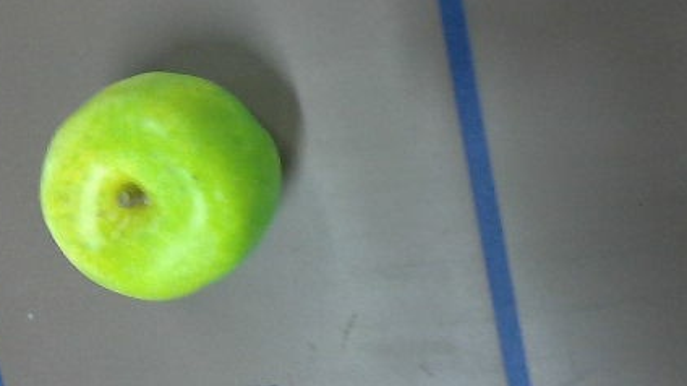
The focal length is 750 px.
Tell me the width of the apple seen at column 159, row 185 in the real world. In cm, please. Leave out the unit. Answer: 8.0
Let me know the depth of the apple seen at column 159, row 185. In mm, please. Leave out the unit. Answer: 253
